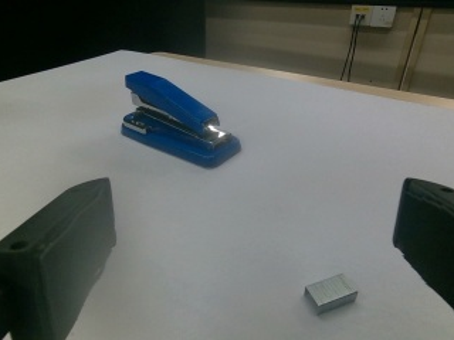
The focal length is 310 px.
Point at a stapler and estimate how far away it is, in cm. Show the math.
Pixel: (172, 123)
Endpoints: (167, 151), (189, 96)
Size in pixels = sqrt((189 - 167)^2 + (151 - 96)^2) = 59 px
Actual size ≈ 5.6 cm
Depth = focal length * actual size / size in pixels = 310 * 5.6 / 59 = 29.4 cm
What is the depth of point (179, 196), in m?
0.242
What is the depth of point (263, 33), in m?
1.547
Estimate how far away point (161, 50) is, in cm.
116.8
